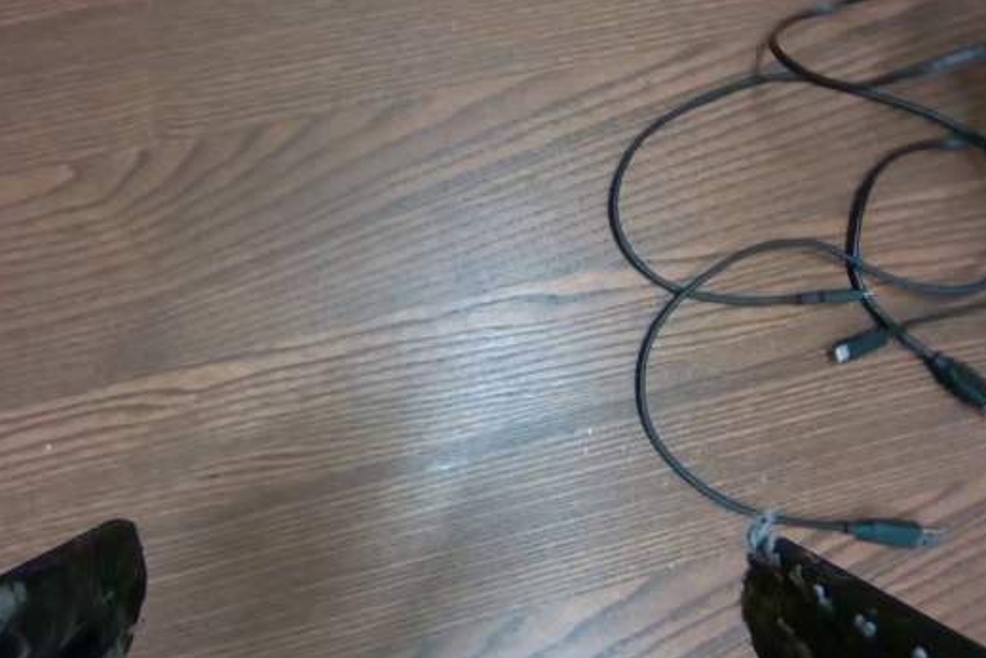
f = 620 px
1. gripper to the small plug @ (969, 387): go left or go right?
Right
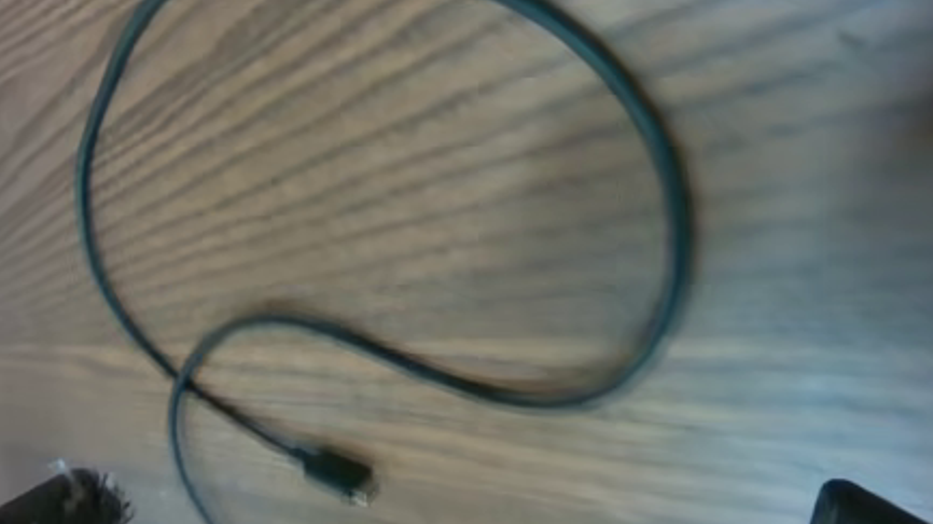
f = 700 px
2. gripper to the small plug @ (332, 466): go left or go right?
Left
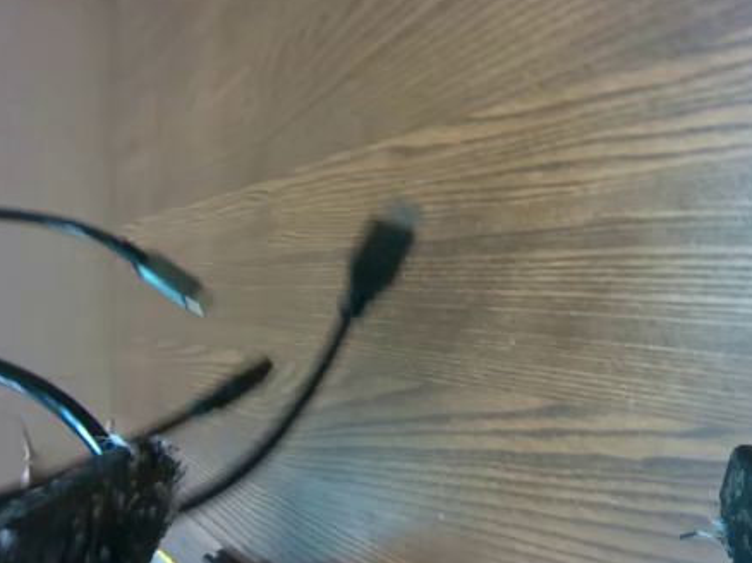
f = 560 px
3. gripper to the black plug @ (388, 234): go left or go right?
Left
